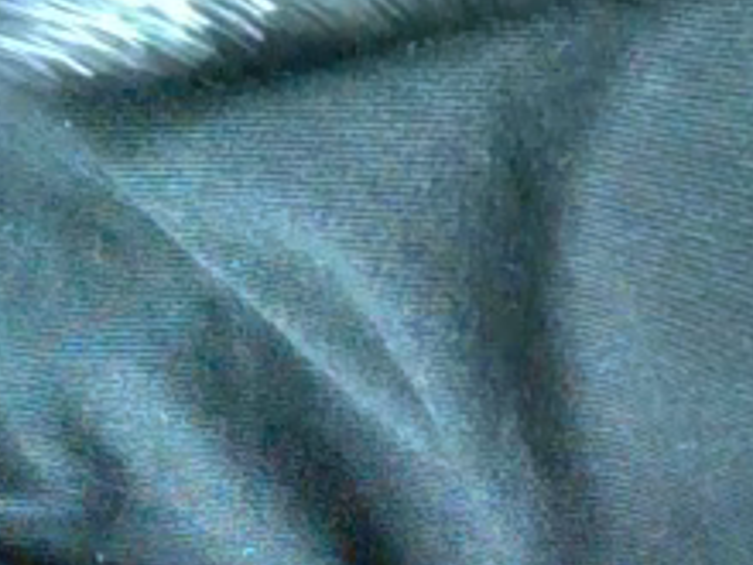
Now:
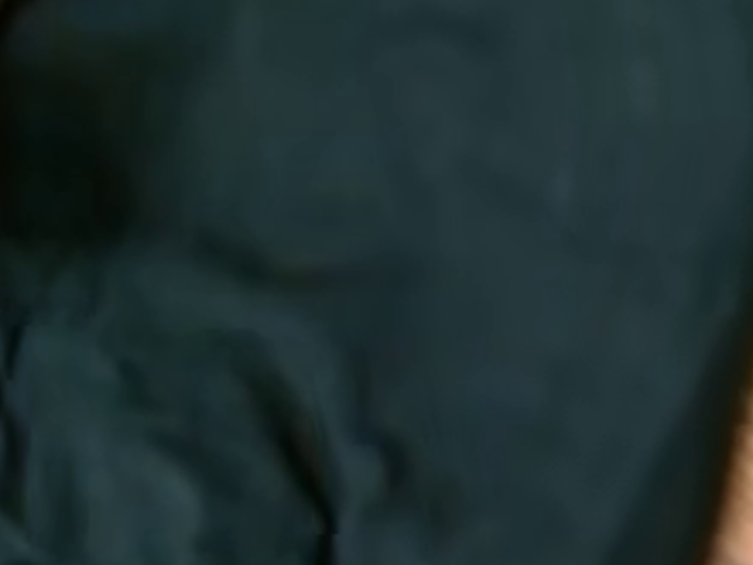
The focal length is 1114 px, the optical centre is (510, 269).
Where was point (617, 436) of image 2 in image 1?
out of view
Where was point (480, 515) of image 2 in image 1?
out of view
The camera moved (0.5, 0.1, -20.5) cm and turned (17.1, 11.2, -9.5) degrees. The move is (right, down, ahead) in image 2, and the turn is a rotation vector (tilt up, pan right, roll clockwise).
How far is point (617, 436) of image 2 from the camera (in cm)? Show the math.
Match in image 1: out of view, so can't triangulate
Depth ≈ 23.6 cm
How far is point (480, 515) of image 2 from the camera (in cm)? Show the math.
Match in image 1: out of view, so can't triangulate
Depth ≈ 24.4 cm
